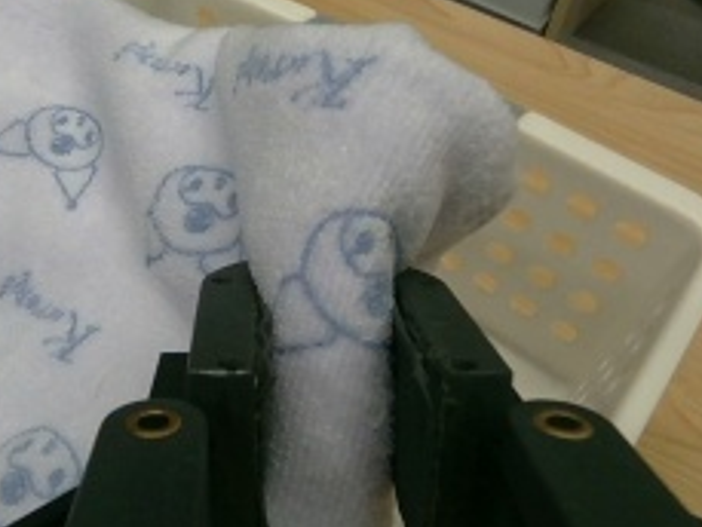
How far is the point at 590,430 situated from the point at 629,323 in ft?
0.473

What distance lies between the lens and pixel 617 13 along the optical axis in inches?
60.53

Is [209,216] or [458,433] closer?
[458,433]

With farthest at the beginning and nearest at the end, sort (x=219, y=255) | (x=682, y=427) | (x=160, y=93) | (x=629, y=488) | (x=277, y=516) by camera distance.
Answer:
(x=682, y=427), (x=160, y=93), (x=219, y=255), (x=277, y=516), (x=629, y=488)

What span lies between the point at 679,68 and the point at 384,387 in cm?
153.4

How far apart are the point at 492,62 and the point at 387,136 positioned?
301 mm

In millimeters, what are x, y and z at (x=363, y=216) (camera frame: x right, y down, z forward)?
(1, -6, 90)

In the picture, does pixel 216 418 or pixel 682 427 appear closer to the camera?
pixel 216 418

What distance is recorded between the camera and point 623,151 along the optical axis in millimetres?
333

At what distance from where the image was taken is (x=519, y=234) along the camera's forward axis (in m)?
0.221

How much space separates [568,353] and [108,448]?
197mm

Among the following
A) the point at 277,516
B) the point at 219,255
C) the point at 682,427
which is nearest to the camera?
the point at 277,516

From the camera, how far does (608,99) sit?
358 mm

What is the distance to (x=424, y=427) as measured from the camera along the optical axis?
0.078 metres

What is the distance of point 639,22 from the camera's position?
1.519m

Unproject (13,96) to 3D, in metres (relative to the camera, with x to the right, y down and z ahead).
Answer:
(-0.076, -0.038, 0.142)

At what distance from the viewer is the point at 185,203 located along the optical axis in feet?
0.394

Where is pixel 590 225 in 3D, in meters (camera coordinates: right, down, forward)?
(0.068, -0.011, 0.205)

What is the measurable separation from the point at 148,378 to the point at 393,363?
1.54 inches

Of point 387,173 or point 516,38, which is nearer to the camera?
point 387,173

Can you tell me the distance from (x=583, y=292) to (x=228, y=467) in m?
0.169

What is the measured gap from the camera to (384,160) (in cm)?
9.1

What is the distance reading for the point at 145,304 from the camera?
0.370 ft
